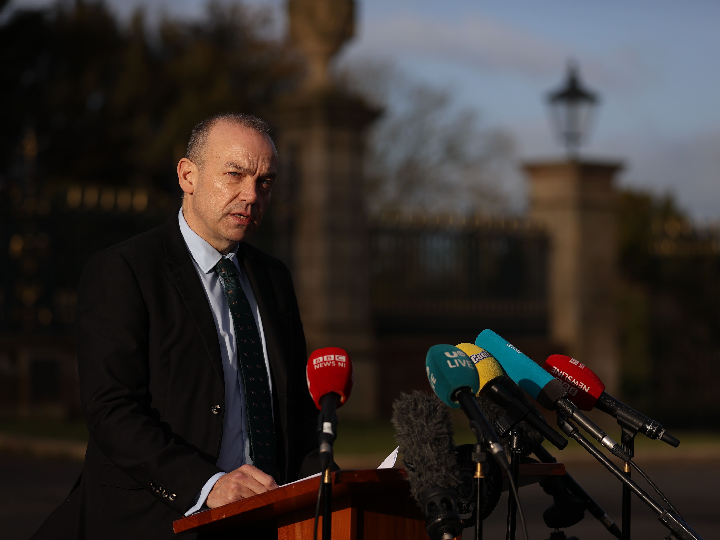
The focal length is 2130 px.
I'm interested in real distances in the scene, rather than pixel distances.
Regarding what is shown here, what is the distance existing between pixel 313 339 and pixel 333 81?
3939mm

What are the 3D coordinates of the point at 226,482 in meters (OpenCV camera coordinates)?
(-0.35, 0.56, 5.56)

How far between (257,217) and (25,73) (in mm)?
47601

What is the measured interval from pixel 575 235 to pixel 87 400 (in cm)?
2470

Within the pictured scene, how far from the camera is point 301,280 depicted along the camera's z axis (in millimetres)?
27464

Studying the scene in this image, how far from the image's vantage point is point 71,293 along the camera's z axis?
26427mm

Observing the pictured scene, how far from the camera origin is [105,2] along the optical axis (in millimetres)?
58542

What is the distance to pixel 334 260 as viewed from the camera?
27358mm

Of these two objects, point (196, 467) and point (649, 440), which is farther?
point (649, 440)

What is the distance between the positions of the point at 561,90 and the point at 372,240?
3.18 meters

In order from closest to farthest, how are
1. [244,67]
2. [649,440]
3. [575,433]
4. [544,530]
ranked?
[575,433]
[544,530]
[649,440]
[244,67]

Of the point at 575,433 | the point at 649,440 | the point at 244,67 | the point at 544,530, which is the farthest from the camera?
the point at 244,67

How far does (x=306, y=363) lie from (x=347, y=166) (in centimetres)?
2147

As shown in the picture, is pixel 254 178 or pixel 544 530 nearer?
pixel 254 178

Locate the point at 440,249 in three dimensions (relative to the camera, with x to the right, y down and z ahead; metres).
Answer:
(1.10, -0.28, 29.17)

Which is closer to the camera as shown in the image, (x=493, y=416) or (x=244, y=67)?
(x=493, y=416)

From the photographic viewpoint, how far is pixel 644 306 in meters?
43.7

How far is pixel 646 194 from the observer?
186ft

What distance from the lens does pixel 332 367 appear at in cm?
516

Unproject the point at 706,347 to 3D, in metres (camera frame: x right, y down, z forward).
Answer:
(5.12, 1.14, 31.51)

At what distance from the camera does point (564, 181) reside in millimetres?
30101

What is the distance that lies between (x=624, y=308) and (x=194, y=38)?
23.3 meters

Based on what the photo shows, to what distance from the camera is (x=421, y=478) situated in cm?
494
